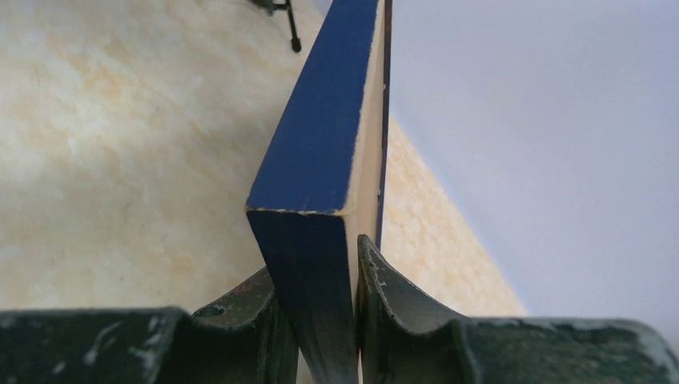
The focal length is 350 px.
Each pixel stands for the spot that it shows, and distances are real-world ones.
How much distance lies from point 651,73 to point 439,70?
0.313 meters

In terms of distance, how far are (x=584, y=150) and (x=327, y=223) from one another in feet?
2.189

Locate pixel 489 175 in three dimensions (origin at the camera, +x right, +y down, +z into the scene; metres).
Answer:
(0.291, -0.037, 0.671)

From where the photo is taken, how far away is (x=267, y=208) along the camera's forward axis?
61mm

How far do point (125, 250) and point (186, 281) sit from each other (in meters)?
0.052

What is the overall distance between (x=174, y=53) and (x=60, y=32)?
0.105m

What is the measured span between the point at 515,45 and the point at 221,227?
0.558 m

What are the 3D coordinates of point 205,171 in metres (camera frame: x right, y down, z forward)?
(-0.135, -0.023, 0.346)

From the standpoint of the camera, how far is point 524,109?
1.981 ft

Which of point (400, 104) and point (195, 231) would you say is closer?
point (195, 231)

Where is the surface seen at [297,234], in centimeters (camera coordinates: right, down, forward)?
(-0.8, 0.8, 6.5)

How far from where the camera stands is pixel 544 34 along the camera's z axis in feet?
1.821

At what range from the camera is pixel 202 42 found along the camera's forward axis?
43.1 centimetres

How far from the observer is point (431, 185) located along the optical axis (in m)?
0.668

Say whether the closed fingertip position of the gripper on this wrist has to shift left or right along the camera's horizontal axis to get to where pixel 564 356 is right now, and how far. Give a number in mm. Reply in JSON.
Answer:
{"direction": "right", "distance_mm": 24}

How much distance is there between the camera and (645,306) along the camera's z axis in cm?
60.5

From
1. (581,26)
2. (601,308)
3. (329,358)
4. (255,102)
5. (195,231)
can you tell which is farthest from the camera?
(601,308)

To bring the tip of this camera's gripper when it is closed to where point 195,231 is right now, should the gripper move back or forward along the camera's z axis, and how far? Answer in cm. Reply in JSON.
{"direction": "forward", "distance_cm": 16.1}

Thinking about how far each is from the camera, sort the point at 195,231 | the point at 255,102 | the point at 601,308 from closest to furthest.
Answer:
the point at 195,231, the point at 255,102, the point at 601,308

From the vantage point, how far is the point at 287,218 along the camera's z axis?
0.203 feet

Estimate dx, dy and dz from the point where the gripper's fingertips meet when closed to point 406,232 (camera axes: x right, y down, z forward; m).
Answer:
(0.107, 0.038, 0.386)

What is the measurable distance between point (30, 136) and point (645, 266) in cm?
84.2

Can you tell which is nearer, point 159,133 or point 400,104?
point 159,133

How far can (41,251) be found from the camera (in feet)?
0.757

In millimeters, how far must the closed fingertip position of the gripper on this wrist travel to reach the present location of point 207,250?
199

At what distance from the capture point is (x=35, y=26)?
11.81 inches

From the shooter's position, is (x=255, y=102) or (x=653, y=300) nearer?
(x=255, y=102)
